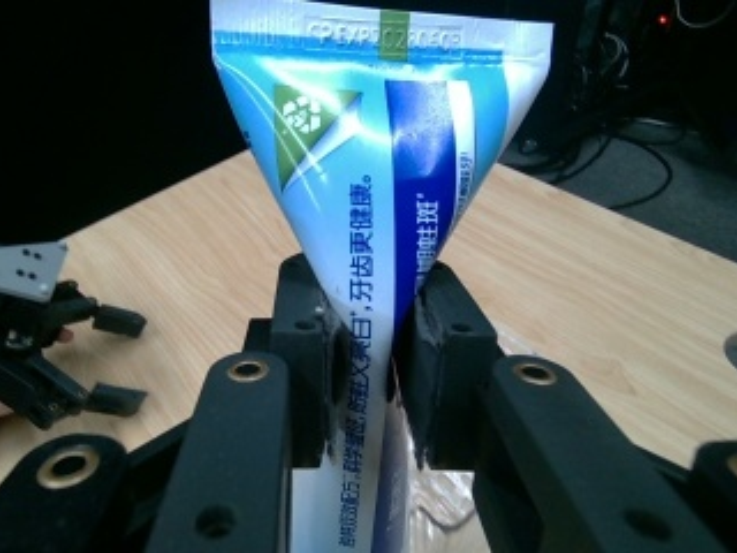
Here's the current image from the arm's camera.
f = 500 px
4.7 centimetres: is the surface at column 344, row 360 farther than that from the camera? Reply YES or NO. YES
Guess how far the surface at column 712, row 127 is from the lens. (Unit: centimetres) Roughly 148.1 centimetres from the viewpoint.
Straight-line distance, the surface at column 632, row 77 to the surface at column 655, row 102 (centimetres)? It comes to 13.2 centimetres.
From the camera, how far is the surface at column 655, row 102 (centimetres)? About 179.7 centimetres from the camera.
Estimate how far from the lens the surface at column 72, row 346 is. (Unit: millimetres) Depth: 414 millimetres.
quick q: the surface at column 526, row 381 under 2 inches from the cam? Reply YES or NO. NO
